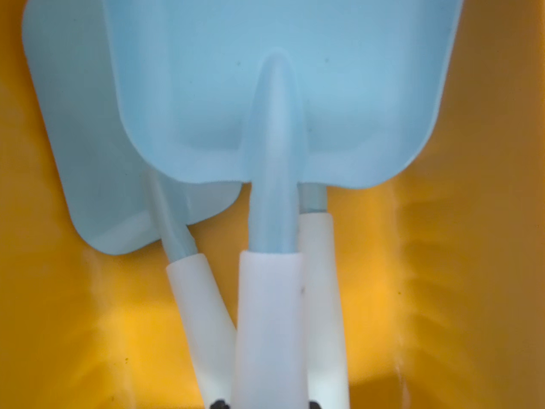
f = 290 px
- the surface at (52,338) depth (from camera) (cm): 9.6
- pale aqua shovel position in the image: (278,76)
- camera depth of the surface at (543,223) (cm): 7.7
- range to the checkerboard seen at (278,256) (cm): not in this picture
